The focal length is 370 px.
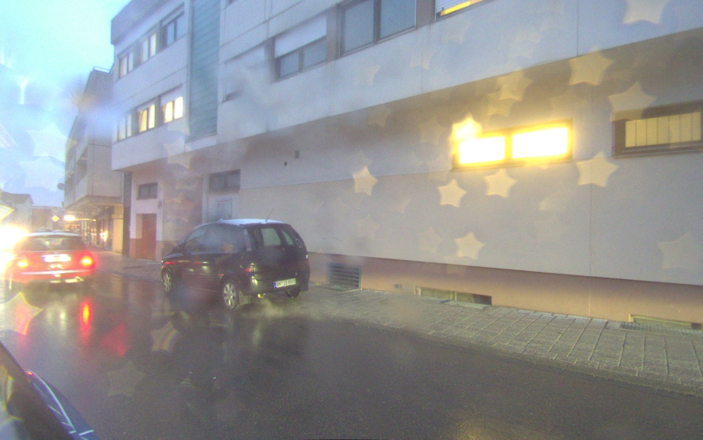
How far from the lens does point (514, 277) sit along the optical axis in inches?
258

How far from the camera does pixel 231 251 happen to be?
661cm

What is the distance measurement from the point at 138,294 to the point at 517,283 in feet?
57.5

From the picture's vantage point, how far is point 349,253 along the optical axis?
9035mm

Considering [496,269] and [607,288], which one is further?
[496,269]

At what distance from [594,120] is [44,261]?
443 inches

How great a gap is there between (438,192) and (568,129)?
2.49 metres

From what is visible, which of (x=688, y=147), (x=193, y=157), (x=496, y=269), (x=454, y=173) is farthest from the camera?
(x=193, y=157)

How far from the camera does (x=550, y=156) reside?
6.24 metres

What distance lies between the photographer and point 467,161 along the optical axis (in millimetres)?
7212

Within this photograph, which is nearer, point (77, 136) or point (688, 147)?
point (688, 147)

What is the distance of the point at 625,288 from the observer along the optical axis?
553cm

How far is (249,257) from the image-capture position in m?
6.31

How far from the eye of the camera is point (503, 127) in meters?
6.76

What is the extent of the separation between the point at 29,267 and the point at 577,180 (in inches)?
436

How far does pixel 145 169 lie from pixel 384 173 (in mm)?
13675

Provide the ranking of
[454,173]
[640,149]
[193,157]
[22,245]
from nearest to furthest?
[640,149], [454,173], [22,245], [193,157]

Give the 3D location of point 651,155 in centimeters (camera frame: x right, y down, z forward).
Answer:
(448, -90, 535)

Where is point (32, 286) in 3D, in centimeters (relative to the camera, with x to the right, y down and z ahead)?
(-685, 145, 798)

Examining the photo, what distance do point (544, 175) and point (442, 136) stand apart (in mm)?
2110

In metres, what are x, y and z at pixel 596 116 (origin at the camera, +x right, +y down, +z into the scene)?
(3.99, -1.57, 5.81)

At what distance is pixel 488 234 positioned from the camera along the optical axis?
6.87 meters

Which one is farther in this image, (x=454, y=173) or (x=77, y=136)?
(x=77, y=136)
